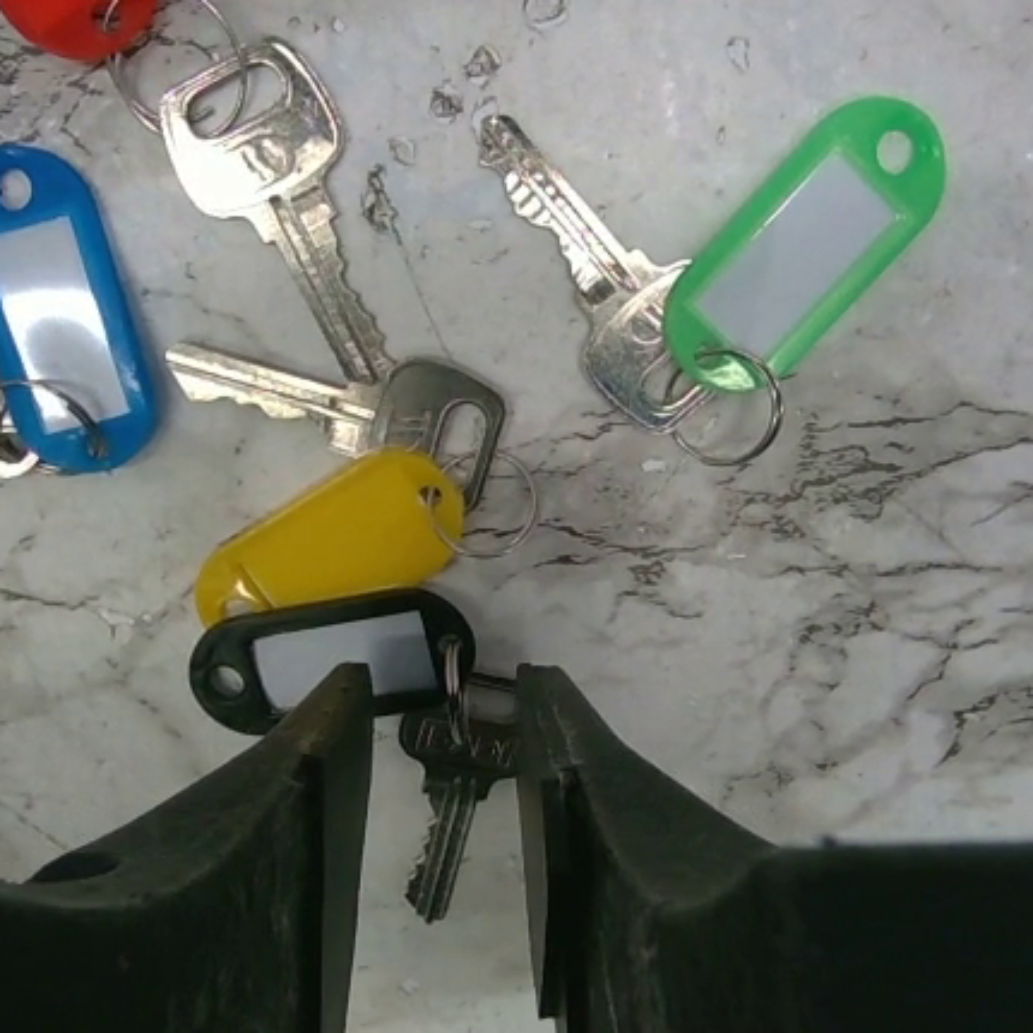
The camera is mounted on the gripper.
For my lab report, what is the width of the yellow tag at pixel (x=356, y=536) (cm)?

1.8 centimetres

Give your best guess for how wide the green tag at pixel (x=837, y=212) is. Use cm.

2.2 centimetres

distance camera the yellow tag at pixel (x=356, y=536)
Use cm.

15.2 centimetres

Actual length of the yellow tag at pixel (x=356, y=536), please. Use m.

0.043 metres

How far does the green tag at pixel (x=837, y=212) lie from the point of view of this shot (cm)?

14.0 centimetres

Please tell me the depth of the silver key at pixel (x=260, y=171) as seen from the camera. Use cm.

13.9 centimetres

